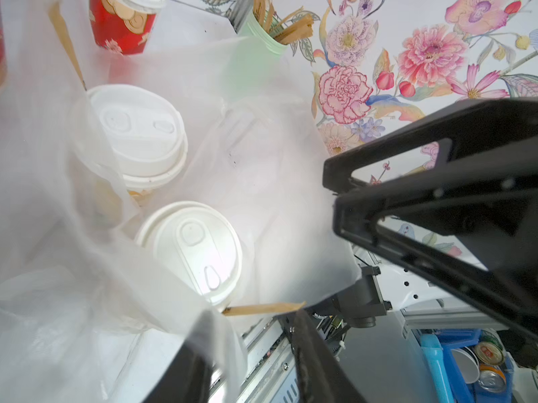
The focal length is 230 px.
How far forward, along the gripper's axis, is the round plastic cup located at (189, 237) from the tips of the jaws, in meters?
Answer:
Approx. 0.063m
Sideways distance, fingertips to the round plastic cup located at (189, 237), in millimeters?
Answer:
Left by 44mm
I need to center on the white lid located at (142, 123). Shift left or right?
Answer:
Left
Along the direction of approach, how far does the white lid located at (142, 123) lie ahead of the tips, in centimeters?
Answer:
Approx. 11.0cm
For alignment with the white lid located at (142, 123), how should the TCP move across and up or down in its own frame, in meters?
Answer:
Left by 0.083m, up by 0.057m
